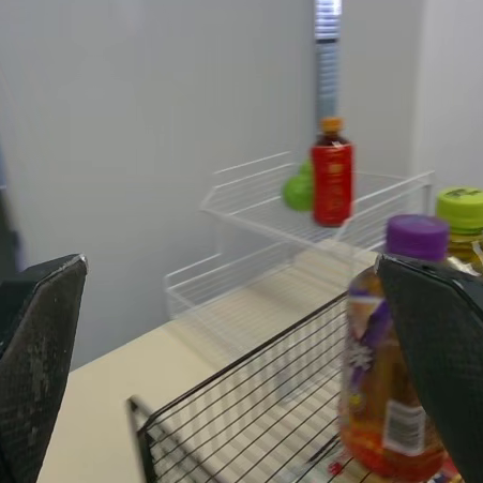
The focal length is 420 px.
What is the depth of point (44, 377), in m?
0.07
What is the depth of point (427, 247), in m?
0.20
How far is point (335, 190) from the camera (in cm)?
58.8
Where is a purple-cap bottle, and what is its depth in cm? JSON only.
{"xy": [414, 236], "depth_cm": 20.6}
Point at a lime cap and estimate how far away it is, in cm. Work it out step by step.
Pixel: (467, 207)
Endpoints: (465, 187), (465, 231)
Apparent span = 231 − 187 = 44 px
Actual span ≈ 2.6 cm
Distance = focal length × actual span ÷ apparent span = 420 × 2.6 ÷ 44 = 24.8 cm
